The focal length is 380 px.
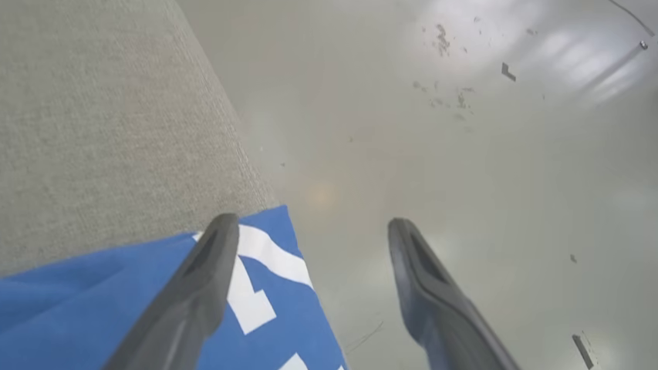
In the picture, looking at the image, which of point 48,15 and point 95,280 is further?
point 48,15

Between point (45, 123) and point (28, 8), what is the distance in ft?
0.269

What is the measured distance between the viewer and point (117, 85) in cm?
21.3

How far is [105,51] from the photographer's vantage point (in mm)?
219

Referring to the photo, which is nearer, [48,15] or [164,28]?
[48,15]

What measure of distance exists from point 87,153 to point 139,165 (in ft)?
0.085

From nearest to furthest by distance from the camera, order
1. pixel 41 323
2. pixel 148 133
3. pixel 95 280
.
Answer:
pixel 41 323 < pixel 95 280 < pixel 148 133

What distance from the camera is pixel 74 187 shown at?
17.8 cm

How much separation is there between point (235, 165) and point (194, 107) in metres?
0.046

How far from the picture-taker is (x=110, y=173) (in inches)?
7.51

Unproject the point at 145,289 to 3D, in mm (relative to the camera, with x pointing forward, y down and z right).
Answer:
(162, 46, -81)

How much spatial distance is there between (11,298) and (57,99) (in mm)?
107

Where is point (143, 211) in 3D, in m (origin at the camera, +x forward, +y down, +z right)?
(0.192, 0.014, -0.097)

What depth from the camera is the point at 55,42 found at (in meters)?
0.205

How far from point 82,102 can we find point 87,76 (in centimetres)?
1.9

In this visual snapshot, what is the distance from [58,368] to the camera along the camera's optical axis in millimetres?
132

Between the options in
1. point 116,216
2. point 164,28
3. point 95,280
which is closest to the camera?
point 95,280

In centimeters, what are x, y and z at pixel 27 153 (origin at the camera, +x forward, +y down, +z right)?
(17.3, -1.5, -14.7)

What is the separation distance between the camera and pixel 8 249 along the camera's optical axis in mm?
155

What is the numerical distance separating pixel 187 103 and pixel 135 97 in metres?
0.031

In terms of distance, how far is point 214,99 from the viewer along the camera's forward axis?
0.818ft

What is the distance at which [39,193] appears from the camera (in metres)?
0.169

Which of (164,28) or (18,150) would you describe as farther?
(164,28)
